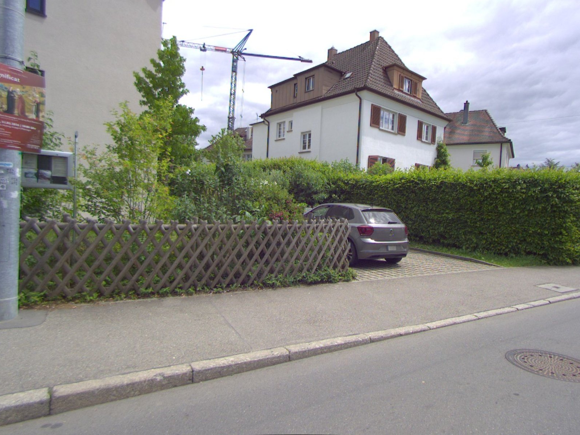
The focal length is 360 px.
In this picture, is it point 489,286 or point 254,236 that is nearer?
point 254,236

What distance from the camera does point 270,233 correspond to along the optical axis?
239 inches

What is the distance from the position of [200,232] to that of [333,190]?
36.8ft

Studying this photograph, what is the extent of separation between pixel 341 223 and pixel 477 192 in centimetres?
663

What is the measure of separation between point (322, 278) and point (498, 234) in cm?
736

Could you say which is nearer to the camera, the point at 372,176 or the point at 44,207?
the point at 44,207

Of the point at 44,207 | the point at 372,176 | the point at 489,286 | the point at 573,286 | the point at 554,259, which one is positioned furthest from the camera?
the point at 372,176

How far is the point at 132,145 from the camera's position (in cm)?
583

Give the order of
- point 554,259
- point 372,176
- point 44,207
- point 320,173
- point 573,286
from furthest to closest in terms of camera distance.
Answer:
1. point 320,173
2. point 372,176
3. point 554,259
4. point 573,286
5. point 44,207

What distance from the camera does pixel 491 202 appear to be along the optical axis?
1093 centimetres

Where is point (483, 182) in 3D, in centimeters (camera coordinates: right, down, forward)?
(608, -106, 1104)

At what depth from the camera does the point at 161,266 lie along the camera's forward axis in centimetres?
592

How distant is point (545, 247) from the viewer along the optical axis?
10.4 meters

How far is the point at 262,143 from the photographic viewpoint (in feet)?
95.4

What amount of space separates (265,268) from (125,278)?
85.1 inches

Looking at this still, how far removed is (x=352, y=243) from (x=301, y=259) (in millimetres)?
1500

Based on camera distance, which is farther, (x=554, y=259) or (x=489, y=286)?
(x=554, y=259)

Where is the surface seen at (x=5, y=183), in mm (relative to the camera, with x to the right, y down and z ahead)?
(-3052, -352, 3917)

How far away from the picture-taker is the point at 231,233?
5546 mm

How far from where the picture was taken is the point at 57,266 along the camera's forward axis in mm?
4684

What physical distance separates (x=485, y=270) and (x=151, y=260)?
739cm

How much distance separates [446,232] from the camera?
39.6 ft

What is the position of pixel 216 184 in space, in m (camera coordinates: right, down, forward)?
(-1.38, -0.60, 6.78)
